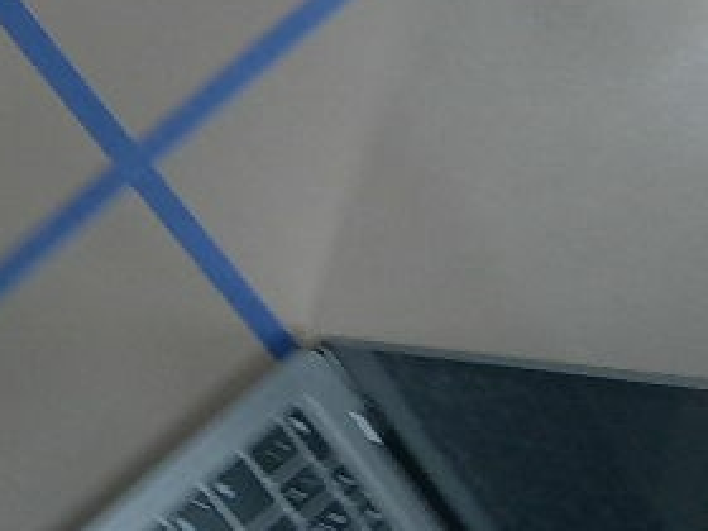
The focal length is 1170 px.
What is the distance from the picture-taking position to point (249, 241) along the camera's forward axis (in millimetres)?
397

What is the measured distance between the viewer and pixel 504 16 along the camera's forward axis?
419 mm

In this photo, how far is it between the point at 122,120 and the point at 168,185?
2.6 centimetres

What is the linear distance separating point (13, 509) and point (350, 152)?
0.17 metres

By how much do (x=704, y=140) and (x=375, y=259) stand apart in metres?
0.14

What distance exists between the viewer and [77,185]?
0.37 m

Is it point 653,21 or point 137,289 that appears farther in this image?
point 653,21

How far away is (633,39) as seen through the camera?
0.44 metres

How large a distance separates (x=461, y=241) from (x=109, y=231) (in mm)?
128

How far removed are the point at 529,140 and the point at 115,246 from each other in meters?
0.15

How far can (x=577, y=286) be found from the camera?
1.464ft

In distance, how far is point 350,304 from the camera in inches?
16.42

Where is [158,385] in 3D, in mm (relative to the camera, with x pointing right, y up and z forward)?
(-67, -41, 398)

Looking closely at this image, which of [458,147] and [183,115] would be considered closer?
[183,115]

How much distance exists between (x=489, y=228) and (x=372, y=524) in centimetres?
11.3

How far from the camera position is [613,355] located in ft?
1.50

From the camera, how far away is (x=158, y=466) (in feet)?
1.28

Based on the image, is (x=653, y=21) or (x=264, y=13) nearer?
(x=264, y=13)

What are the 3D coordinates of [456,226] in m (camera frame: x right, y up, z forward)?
(0.036, 0.014, 0.426)

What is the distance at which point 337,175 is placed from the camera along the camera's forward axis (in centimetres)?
40.7

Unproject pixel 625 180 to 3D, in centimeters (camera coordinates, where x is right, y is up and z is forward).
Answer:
(9.9, 3.1, 44.6)
